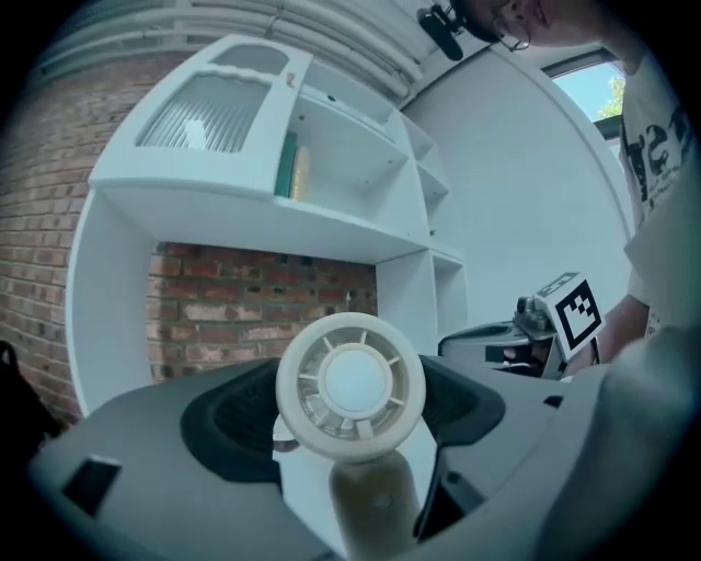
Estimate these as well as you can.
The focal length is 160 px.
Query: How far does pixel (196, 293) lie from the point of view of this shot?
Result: Approx. 38.0 centimetres.
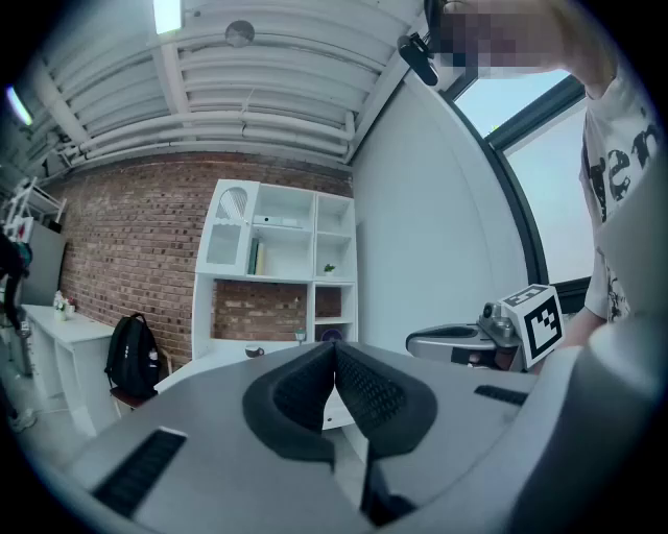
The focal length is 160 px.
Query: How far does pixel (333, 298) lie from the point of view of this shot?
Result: Approx. 130.2 centimetres.
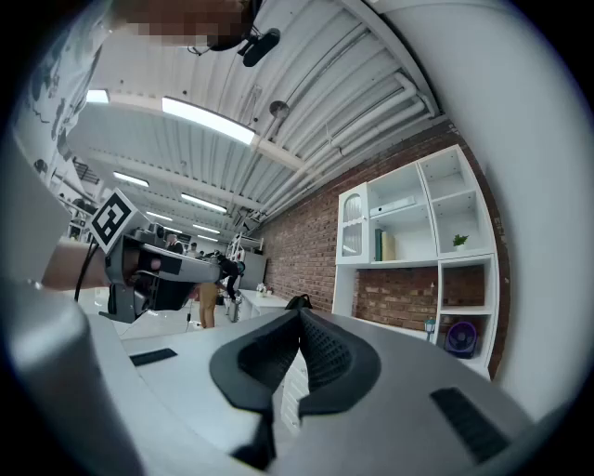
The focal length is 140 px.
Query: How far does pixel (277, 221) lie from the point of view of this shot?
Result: Approx. 347.9 centimetres.
